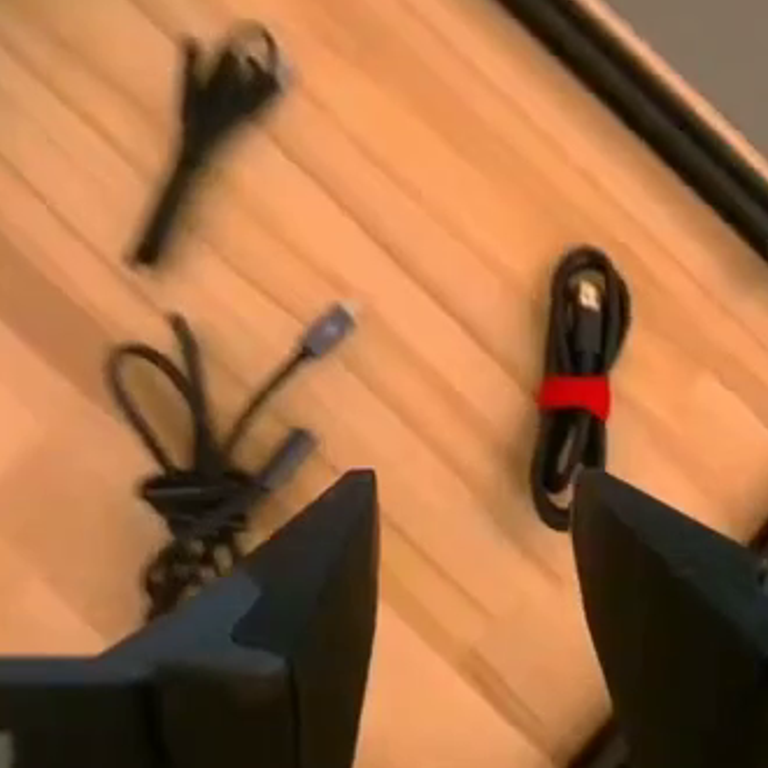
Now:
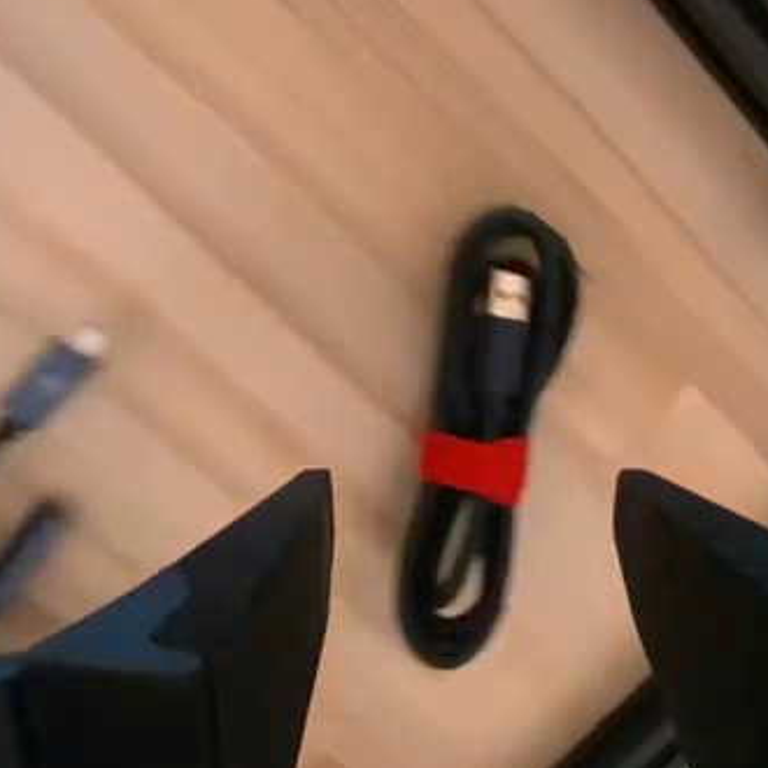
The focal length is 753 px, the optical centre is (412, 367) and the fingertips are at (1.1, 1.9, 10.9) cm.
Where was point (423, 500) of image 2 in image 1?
[543, 424]
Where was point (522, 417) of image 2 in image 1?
[604, 370]
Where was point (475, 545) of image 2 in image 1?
[578, 456]
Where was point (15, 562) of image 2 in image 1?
[271, 474]
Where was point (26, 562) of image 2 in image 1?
[284, 467]
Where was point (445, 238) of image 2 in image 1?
[547, 273]
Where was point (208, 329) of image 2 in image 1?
[408, 322]
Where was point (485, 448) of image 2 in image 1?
[585, 381]
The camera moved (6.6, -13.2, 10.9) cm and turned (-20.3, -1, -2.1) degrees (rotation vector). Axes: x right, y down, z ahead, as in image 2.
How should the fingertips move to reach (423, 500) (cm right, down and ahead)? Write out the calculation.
Match in image 1: (543, 424)
Lens distortion: small
Corrected for the turn = (543, 424) rotated by (20.3, 1, 2.1) degrees = (564, 157)
Shift in y = 157 - 500 = -343 px
Pixels from centre = 157 - 367 = -210 px
Depth = (focal length * move down - pixels from centre * move ahead) / shift = (753 * (-13.2) - (-210) * 10.9) / (-343) = (-9939.6 - (-2289)) / (-343) = -7650.6 / (-343) = 22.3 cm
Right of the camera = (x - centre x) * depth / focal length = (423 - 412) * 22.3 / 753 = 0.3 cm
Down from the camera = (y - centre y) * depth / focal length = (500 - 367) * 22.3 / 753 = 3.9 cm
Offset = (right, down, depth) - fingertips = (0.3, 3.9, 22.3) - (1.1, 1.9, 10.9) = (-0.8, 2.0, 11.4) cm
Between the fingers? no
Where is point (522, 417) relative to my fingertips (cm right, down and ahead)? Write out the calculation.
Match in image 1: (604, 370)
Lens distortion: small
Corrected for the turn = (604, 370) rotated by (20.3, 1, 2.1) degrees = (636, 99)
Shift in y = 99 - 417 = -318 px
Pixels from centre = 99 - 367 = -268 px
Depth = (focal length * move down - pixels from centre * move ahead) / shift = (753 * (-13.2) - (-268) * 10.9) / (-318) = (-9939.6 - (-2921.2)) / (-318) = -7018.4 / (-318) = 22.1 cm
Right of the camera = (x - centre x) * depth / focal length = (522 - 412) * 22.1 / 753 = 3.2 cm
Down from the camera = (y - centre y) * depth / focal length = (417 - 367) * 22.1 / 753 = 1.5 cm
Offset = (right, down, depth) - fingertips = (3.2, 1.5, 22.1) - (1.1, 1.9, 10.9) = (2.1, -0.4, 11.2) cm
Between the fingers? no
